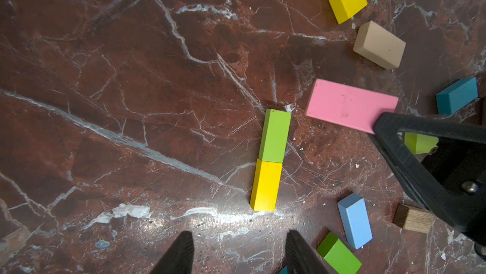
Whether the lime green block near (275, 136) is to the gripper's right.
yes
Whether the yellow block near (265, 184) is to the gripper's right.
yes
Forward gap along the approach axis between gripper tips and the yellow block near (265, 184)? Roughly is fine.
Close to 9 cm.
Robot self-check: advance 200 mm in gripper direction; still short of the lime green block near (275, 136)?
no
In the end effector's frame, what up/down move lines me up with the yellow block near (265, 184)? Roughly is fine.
Move 4 cm down.
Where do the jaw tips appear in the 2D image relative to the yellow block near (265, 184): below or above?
The jaw tips appear below the yellow block near (265, 184) in the 2D image.
